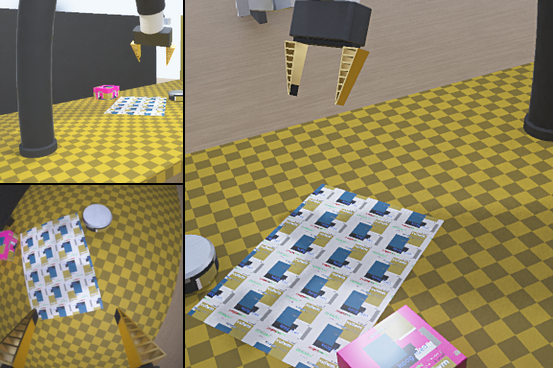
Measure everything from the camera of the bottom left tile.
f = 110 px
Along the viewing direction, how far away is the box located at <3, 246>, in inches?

It's 10.1 inches away.

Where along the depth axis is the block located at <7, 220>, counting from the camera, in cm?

Estimated at 28.8 centimetres.

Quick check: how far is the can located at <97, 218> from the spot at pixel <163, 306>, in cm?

It's about 32.2 centimetres.

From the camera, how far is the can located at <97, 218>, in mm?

Around 274 millimetres.

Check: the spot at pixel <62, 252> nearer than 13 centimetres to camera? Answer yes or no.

No.

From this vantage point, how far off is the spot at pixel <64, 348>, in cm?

About 28.6 centimetres from the camera.

